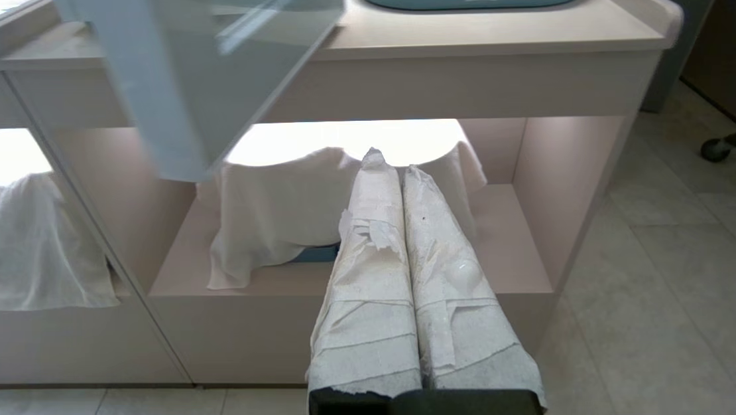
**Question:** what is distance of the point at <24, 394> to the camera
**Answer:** Its depth is about 1135 mm.

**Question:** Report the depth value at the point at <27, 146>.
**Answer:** Looks like 894 mm.

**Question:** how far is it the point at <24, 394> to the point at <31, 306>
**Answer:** Approximately 461 mm.

